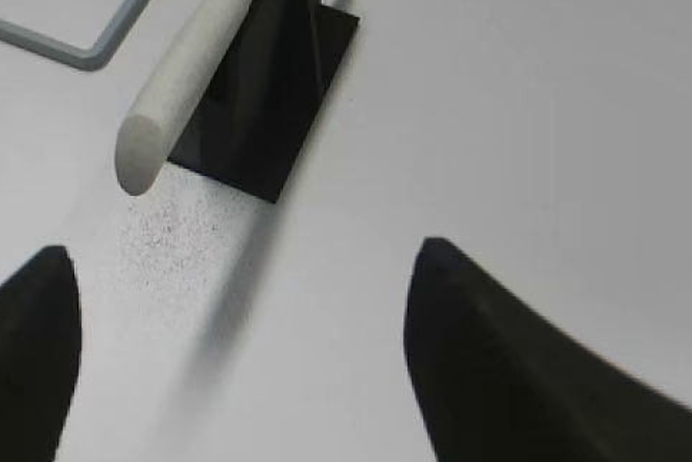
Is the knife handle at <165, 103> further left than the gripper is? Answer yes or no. yes
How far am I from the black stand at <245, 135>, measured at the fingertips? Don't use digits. eleven inches
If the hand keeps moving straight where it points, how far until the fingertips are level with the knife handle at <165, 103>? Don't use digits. five inches
